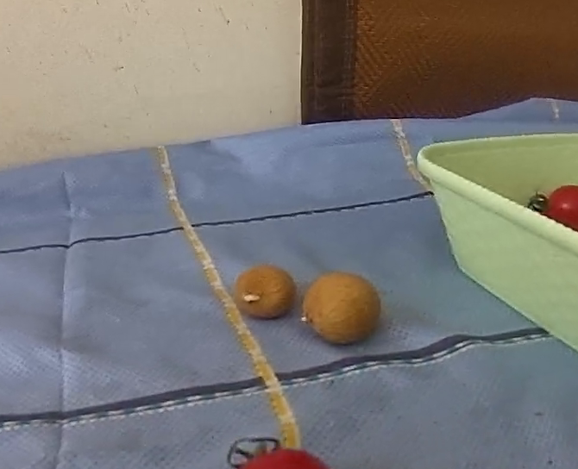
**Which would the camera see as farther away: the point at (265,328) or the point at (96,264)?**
The point at (96,264).

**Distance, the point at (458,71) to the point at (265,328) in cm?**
29.8 cm.

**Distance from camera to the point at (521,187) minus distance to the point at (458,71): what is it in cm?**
-12.4 cm.

